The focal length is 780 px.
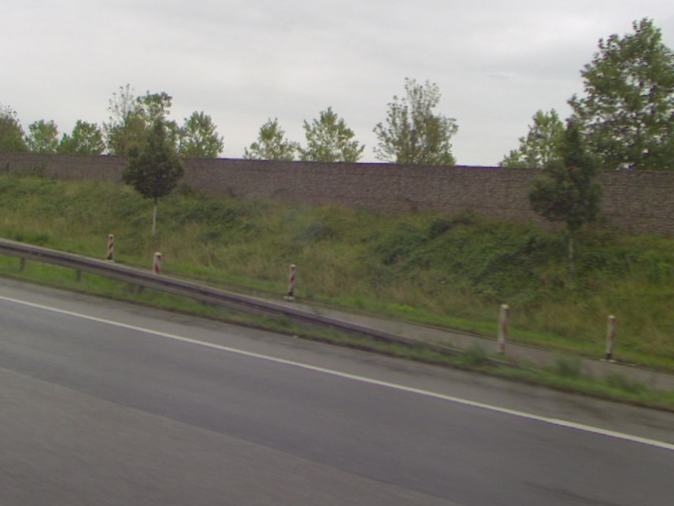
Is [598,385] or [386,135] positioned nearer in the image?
[598,385]

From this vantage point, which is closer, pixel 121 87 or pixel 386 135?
pixel 386 135

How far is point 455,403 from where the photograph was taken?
353 inches

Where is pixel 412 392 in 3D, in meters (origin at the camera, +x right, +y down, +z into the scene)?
(0.88, 1.61, 9.34)

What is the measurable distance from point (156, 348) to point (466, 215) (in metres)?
21.7

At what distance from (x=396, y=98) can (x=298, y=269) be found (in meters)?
9.61

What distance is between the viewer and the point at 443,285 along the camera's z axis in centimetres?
2672

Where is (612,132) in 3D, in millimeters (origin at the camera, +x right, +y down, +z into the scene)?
(11215, -4754, 32297)

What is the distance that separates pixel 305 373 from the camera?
387 inches

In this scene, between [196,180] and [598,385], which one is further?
[196,180]

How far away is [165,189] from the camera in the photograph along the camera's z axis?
3705 cm

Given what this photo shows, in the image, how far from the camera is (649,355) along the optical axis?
2084cm

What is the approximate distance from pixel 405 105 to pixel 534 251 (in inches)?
434

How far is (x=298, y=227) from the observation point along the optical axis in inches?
1340

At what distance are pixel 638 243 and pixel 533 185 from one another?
4.71 m

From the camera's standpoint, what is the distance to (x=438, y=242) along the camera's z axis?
1156 inches

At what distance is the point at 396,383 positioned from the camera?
32.9 ft

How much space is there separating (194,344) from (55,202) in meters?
36.3

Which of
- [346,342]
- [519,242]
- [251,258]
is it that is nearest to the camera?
[346,342]

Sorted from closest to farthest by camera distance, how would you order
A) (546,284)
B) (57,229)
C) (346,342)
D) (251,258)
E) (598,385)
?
(598,385)
(346,342)
(546,284)
(251,258)
(57,229)

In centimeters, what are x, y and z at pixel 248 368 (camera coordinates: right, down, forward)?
(-110, 137, 958)

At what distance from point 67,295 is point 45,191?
33057 millimetres

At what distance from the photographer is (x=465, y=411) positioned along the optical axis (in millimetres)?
8706
